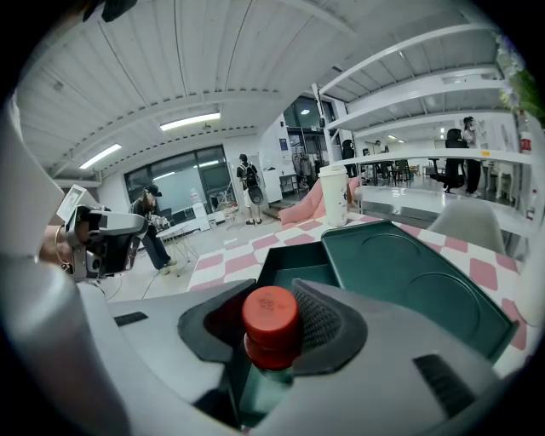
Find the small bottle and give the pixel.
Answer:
(271,329)

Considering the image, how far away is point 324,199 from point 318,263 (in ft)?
0.778

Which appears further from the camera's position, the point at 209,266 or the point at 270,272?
the point at 209,266

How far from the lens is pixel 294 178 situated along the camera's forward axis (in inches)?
189.41

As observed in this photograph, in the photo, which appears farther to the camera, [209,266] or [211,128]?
[211,128]

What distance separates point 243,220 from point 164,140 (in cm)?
348.2

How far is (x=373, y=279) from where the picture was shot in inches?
4.23

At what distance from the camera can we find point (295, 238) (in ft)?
1.306

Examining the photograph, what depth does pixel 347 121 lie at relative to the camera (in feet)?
3.285

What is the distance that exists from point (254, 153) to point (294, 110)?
307.4 centimetres

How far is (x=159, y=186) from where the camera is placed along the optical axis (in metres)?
3.413

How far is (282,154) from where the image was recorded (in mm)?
4513

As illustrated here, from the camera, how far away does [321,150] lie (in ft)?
17.760

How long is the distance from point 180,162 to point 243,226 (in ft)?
10.165

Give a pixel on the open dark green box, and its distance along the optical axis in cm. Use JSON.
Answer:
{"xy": [294, 267], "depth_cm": 25.5}

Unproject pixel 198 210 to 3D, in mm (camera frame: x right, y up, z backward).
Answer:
(-2241, 186, -3560)

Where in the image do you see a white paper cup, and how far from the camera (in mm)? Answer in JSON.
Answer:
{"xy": [334, 194], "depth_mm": 366}

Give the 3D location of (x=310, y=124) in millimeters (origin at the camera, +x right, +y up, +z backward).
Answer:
(1734, 4293, -5103)

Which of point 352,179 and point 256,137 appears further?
point 256,137

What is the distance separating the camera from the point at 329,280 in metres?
0.202
